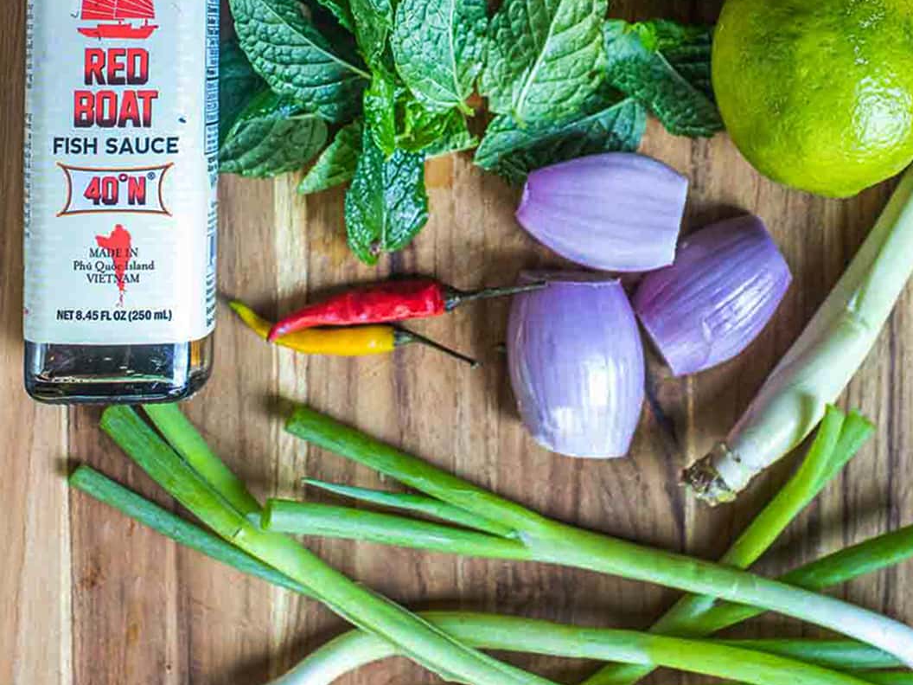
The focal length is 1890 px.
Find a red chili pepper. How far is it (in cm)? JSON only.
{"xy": [385, 304], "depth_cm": 48.5}
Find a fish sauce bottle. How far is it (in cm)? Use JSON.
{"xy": [124, 10], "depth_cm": 44.5}
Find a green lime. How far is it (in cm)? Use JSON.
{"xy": [825, 67], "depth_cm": 44.4}
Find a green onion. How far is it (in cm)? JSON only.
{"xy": [576, 543], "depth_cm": 48.6}
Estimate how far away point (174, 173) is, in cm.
45.0
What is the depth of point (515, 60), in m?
0.470
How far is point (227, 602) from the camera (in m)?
0.494
